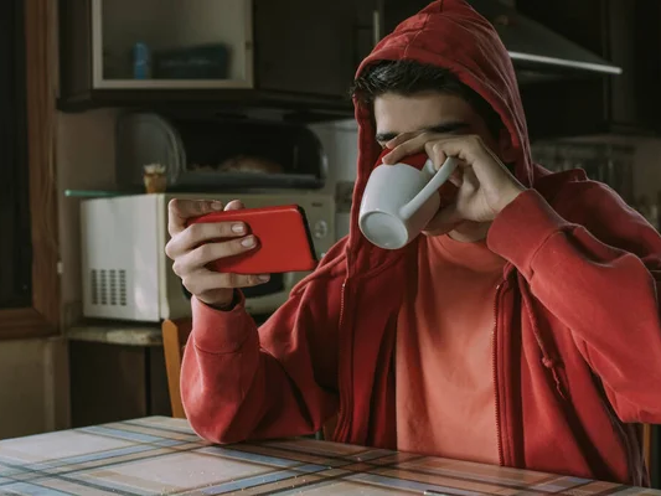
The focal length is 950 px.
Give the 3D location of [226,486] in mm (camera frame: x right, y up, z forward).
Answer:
(-107, -245, 976)

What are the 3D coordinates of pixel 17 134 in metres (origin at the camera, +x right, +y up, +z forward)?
(-0.80, 0.29, 2.44)

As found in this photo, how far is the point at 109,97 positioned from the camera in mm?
2384

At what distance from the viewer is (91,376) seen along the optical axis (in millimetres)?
2486

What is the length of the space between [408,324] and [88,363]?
4.67 ft

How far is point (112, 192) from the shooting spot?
256 cm

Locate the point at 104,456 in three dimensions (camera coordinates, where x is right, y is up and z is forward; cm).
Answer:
(-27, -25, 113)

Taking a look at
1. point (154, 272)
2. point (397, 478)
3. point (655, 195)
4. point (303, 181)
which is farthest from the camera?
point (655, 195)

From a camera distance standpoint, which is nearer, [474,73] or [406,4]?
[474,73]

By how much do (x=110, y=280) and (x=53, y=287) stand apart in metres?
0.18

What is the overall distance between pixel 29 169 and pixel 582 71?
179 centimetres

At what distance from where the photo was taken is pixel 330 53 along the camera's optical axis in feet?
8.62

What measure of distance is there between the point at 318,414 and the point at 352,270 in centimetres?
20

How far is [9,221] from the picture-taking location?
2432mm

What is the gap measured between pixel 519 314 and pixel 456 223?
0.55 feet

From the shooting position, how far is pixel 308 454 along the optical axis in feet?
3.71

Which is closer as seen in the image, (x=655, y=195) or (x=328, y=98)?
(x=328, y=98)

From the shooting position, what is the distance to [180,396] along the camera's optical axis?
1388 mm

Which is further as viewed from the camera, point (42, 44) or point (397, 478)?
point (42, 44)

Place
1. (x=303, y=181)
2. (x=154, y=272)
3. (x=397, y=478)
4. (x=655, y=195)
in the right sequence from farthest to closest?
(x=655, y=195), (x=303, y=181), (x=154, y=272), (x=397, y=478)

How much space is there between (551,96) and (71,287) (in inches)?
75.4

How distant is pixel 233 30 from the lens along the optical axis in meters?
2.50

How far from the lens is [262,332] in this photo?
136 centimetres
